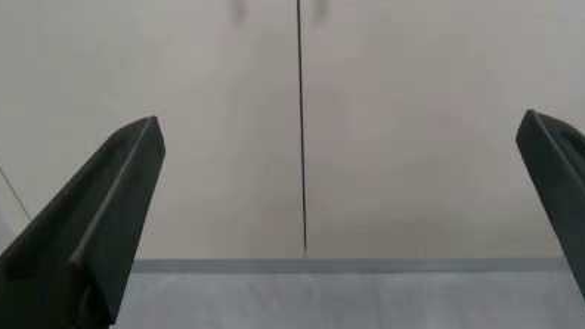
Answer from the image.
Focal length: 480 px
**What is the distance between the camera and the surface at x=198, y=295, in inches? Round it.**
31 inches.

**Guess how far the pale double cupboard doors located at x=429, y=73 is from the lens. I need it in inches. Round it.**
19 inches.

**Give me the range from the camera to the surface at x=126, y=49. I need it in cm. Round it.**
48 centimetres.

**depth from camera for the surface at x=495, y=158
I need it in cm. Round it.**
58 centimetres.

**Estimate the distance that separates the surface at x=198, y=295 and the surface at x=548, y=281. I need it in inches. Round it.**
23 inches.

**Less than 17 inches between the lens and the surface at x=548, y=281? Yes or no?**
No.

